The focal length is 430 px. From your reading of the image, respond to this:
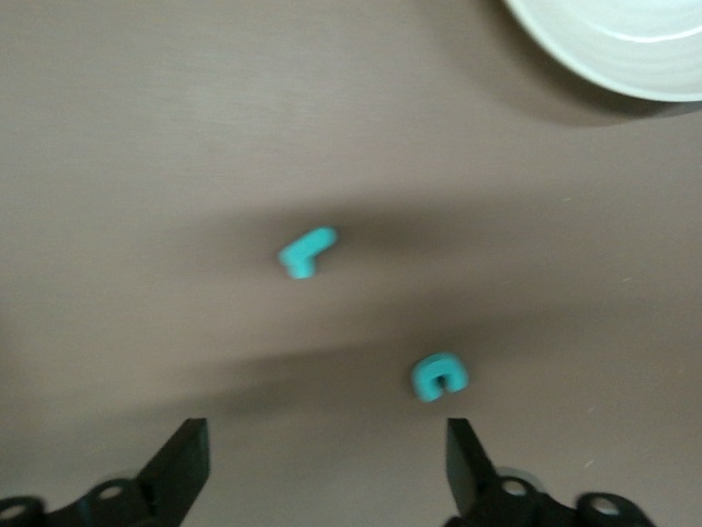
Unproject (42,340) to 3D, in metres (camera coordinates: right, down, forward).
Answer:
(-0.156, 0.036, 0.210)

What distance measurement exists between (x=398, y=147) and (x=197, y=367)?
0.15 metres

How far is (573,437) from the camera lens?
247 mm

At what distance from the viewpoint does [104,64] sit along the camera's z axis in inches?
7.26

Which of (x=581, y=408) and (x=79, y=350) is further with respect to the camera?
(x=581, y=408)

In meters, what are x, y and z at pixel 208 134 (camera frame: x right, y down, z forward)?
(-0.067, -0.061, 0.195)

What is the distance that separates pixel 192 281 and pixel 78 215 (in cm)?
6.0

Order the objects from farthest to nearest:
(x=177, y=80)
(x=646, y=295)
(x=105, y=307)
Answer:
(x=646, y=295), (x=105, y=307), (x=177, y=80)

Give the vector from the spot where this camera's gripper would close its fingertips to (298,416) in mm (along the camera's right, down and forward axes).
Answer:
(-20, 18, 66)

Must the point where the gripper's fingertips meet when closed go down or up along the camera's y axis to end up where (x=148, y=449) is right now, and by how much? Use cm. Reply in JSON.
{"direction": "down", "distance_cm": 3.6}

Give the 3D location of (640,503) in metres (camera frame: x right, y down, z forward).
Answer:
(0.178, 0.147, 0.263)

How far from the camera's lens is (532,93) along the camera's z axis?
202 mm

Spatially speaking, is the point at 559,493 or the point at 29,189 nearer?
the point at 29,189

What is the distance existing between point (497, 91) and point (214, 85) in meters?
0.13

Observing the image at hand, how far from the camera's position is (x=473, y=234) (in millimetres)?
215

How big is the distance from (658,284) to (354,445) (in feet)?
0.62

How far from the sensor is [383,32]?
191mm

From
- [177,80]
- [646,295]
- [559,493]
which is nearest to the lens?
[177,80]

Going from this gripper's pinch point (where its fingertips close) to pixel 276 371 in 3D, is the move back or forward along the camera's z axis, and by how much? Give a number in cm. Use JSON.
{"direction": "forward", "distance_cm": 6.0}

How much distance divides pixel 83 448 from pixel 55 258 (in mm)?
104

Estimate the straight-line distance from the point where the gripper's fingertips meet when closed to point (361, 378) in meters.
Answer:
0.07

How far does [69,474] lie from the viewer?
0.747 feet

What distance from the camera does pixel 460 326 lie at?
227 millimetres

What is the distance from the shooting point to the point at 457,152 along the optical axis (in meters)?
0.20

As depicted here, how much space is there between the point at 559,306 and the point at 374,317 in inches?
3.96

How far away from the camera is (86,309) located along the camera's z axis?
0.21m

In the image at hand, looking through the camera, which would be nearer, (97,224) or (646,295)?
(97,224)
